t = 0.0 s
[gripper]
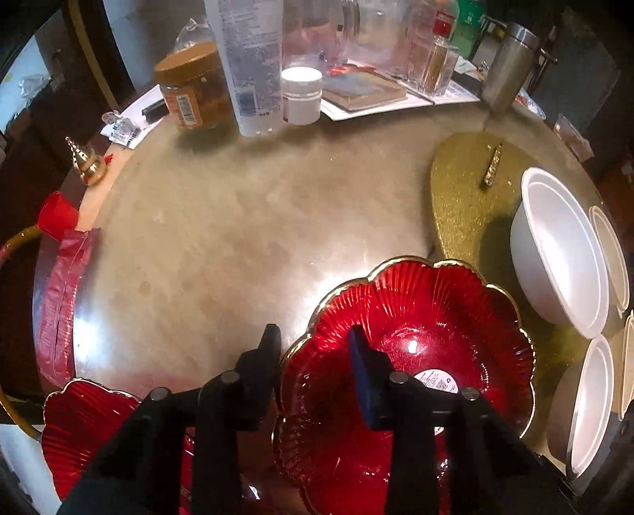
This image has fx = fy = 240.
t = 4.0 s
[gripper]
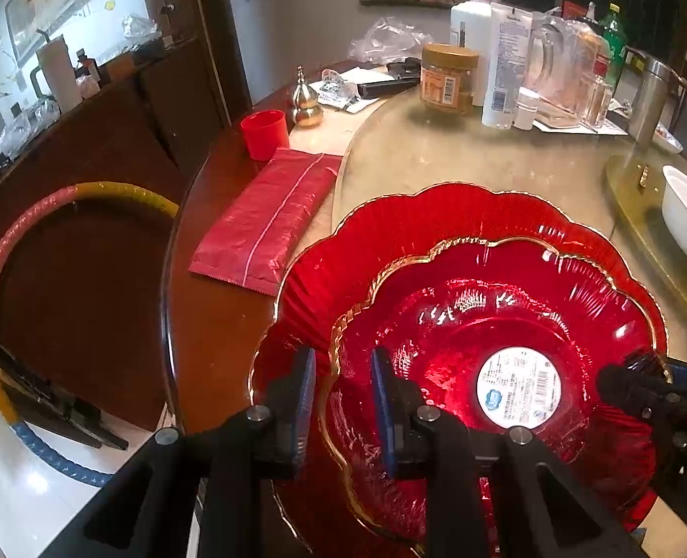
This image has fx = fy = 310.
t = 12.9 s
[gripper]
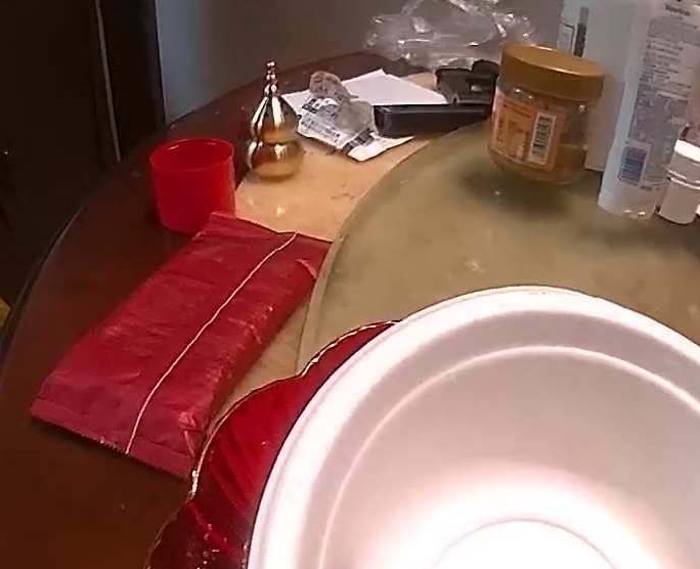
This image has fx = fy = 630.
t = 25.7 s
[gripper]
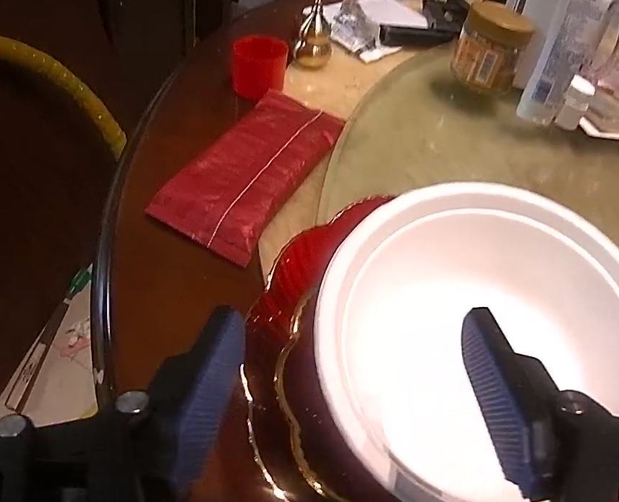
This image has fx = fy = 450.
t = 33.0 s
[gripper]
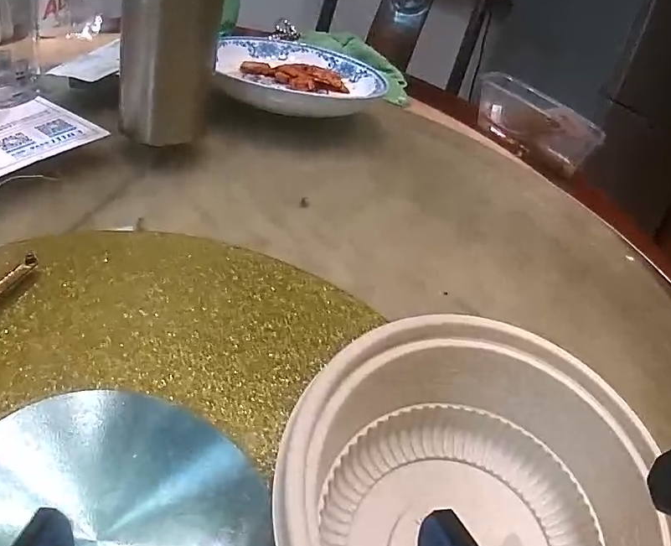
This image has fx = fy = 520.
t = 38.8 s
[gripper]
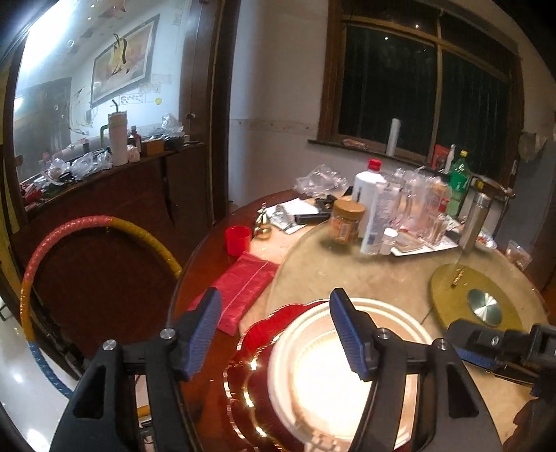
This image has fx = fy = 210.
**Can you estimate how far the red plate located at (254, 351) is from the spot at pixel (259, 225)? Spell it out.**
thirty-three centimetres

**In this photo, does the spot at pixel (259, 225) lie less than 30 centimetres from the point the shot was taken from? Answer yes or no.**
no

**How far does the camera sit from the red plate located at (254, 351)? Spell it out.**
nineteen centimetres

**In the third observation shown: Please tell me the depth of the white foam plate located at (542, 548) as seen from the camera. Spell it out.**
fourteen centimetres

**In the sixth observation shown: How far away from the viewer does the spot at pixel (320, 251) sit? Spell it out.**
forty-seven centimetres

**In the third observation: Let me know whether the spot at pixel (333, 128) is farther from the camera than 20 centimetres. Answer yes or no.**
yes

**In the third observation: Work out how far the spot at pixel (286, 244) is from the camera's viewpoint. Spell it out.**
thirty-six centimetres

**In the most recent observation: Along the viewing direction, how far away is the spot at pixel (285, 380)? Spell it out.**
thirteen centimetres

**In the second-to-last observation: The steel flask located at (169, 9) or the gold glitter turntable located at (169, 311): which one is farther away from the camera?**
the steel flask

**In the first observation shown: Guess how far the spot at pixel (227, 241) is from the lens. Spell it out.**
eighteen centimetres

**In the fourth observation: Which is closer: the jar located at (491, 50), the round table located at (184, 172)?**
the round table

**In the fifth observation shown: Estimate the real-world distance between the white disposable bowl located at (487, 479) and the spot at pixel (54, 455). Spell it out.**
sixteen centimetres

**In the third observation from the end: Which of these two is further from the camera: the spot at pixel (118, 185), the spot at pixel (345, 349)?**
the spot at pixel (118, 185)

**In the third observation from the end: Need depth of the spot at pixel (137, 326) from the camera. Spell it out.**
twenty-six centimetres

